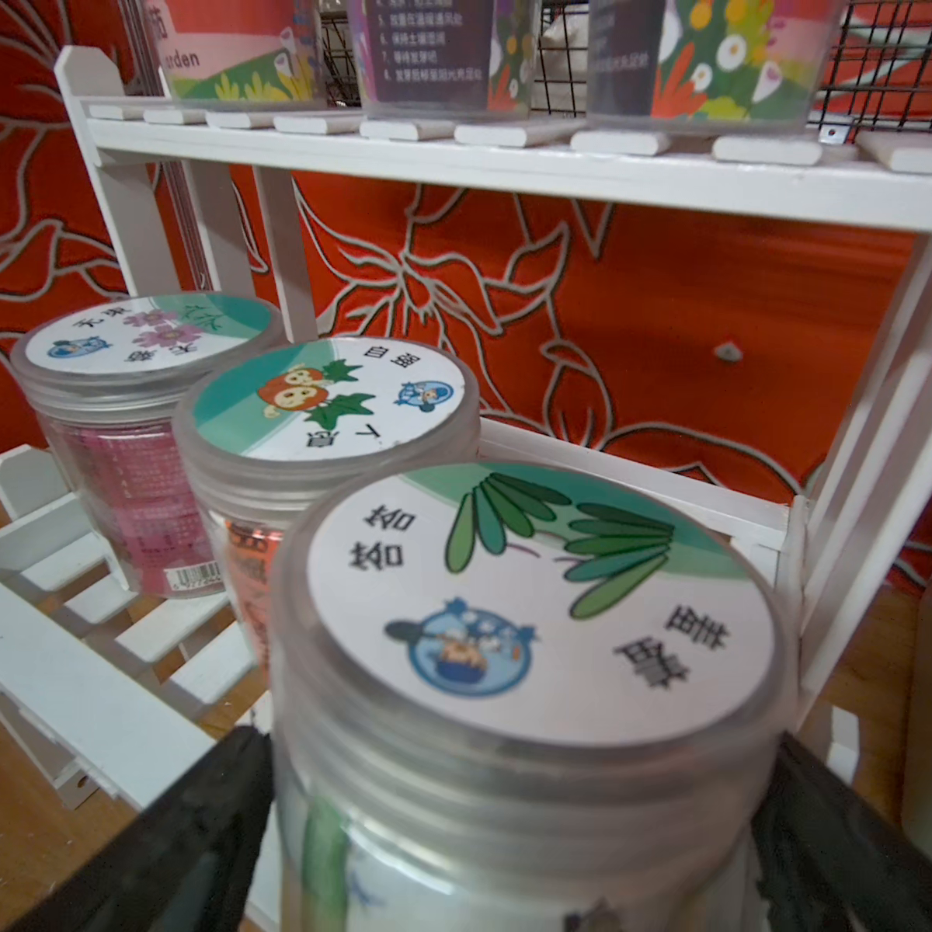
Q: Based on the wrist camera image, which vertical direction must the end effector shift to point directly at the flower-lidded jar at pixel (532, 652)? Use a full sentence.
In the camera picture, the vertical way to aim at the flower-lidded jar at pixel (532, 652) is up.
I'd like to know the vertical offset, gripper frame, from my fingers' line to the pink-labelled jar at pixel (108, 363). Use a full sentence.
From the hand camera's perspective, the pink-labelled jar at pixel (108, 363) is offset from the gripper centerline by 0.039 meters up.
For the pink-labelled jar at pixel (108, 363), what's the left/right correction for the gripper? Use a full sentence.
The left/right gap between the gripper fingers and the pink-labelled jar at pixel (108, 363) measures 0.124 meters to the left.
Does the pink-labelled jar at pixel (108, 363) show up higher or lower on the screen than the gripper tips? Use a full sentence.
The pink-labelled jar at pixel (108, 363) is higher in the picture.
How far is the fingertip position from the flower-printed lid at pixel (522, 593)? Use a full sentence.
The flower-printed lid at pixel (522, 593) is located 0.039 meters from the end effector's fingertips.
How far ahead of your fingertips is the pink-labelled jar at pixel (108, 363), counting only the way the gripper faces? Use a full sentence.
Along where the gripper points, the separation between its tips and the pink-labelled jar at pixel (108, 363) is 0.093 meters.
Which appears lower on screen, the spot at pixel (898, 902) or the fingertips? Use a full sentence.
The spot at pixel (898, 902) is lower in the picture.
